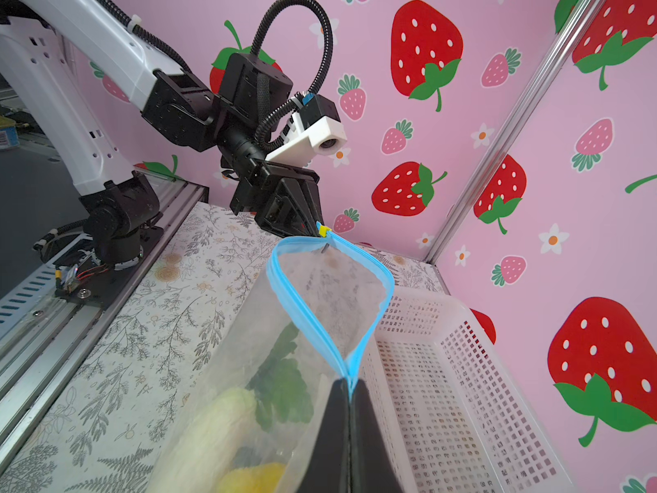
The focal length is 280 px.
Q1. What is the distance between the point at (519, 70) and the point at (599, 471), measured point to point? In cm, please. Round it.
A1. 77 centimetres

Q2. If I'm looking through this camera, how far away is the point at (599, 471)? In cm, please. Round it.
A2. 40 centimetres

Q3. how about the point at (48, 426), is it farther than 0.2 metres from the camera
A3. yes

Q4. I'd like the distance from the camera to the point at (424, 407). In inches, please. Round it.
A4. 19 inches

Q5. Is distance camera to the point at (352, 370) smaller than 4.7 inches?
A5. yes

